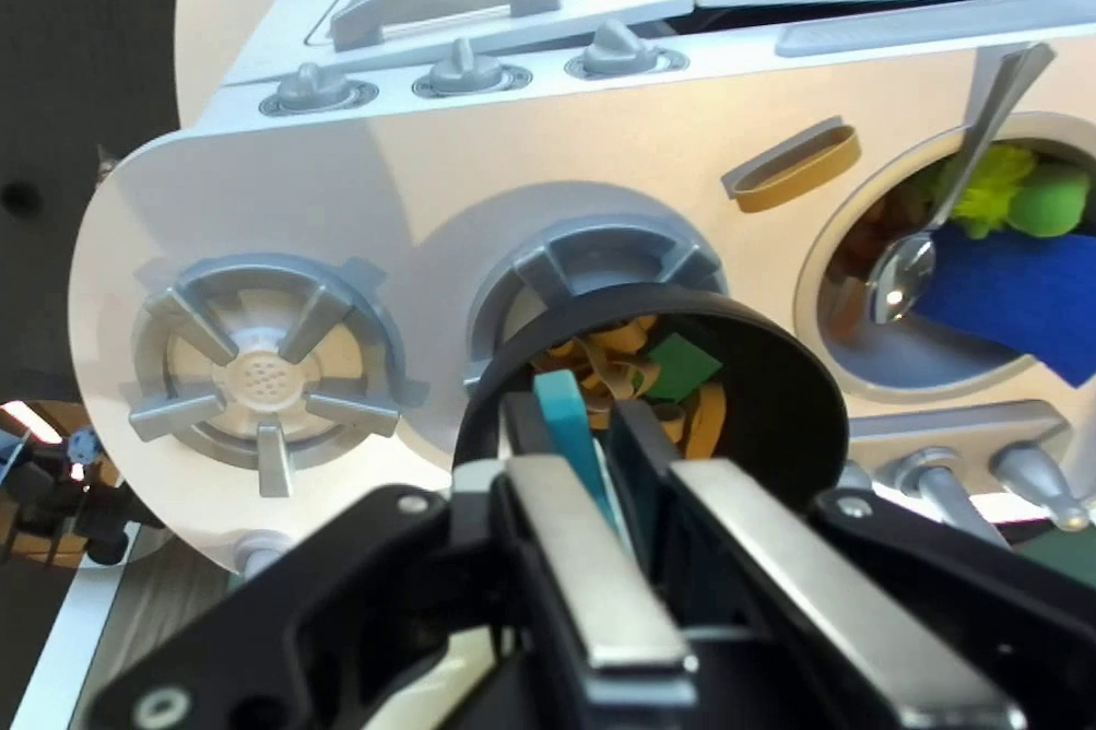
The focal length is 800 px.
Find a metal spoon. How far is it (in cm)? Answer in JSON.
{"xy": [971, 161], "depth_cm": 36.5}
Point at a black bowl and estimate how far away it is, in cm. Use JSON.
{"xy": [779, 414], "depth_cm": 36.6}
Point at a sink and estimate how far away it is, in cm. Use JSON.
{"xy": [905, 363], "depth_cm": 44.8}
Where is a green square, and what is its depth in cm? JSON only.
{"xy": [681, 367], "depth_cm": 37.3}
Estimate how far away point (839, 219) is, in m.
0.383
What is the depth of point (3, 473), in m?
1.463
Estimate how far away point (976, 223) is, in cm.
40.8
